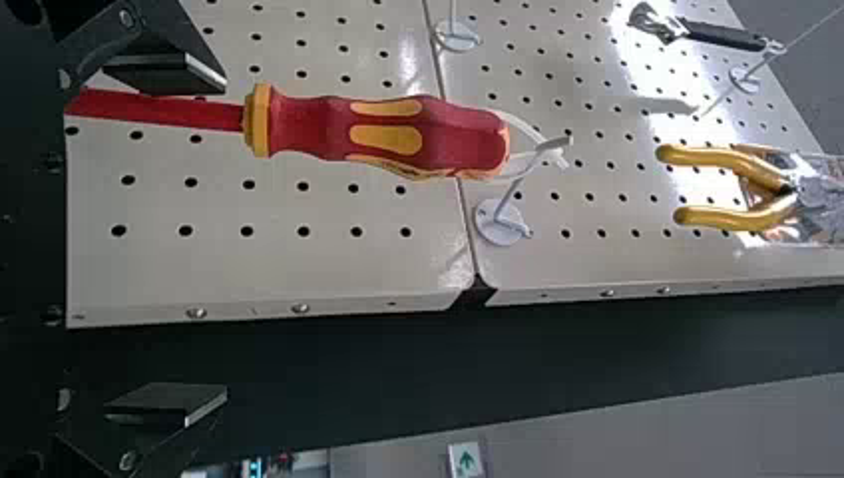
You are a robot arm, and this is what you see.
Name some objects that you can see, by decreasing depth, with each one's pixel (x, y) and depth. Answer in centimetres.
white metal hook: [450, 32], 34.3 cm
white perforated pegboard: [604, 228], 30.2 cm
white metal hook: [498, 222], 27.5 cm
yellow handled pliers: [781, 202], 26.4 cm
white perforated pegboard: [166, 224], 21.9 cm
red yellow screwdriver: [411, 136], 15.8 cm

